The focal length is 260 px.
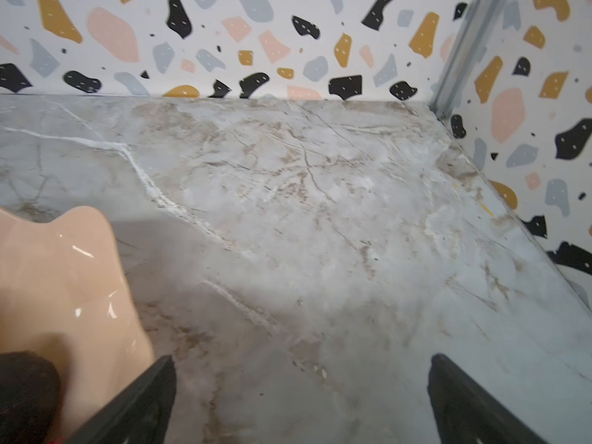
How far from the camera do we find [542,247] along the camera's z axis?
29.4 cm

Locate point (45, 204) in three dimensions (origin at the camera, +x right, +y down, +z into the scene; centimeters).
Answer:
(-22.5, -1.5, 23.8)

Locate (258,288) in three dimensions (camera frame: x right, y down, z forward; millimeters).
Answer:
(-28, 46, 194)

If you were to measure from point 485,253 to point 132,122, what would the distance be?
1.353 feet

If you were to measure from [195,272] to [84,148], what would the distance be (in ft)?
0.696

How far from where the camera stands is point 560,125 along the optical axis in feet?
0.894

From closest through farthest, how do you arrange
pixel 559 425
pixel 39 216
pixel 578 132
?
1. pixel 559 425
2. pixel 39 216
3. pixel 578 132

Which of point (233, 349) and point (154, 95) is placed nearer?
point (233, 349)

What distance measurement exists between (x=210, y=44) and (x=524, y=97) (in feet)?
1.374

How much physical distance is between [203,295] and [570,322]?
27.5cm

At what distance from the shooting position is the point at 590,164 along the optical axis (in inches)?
9.73

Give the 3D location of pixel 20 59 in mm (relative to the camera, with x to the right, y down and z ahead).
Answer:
(-379, -210, 364)

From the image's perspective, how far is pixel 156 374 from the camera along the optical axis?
84 mm

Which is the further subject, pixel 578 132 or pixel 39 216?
pixel 578 132

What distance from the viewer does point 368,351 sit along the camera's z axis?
0.562 ft

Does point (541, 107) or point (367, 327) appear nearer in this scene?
point (367, 327)

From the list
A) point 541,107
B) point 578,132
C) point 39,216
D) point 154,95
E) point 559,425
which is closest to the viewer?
point 559,425

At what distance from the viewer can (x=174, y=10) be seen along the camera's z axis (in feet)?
1.109

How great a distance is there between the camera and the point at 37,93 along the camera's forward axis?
39.6 centimetres

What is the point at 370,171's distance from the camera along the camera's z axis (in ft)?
0.949

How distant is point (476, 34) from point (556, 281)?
0.334m

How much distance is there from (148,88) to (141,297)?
0.348m

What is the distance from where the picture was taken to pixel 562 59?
26.8 centimetres
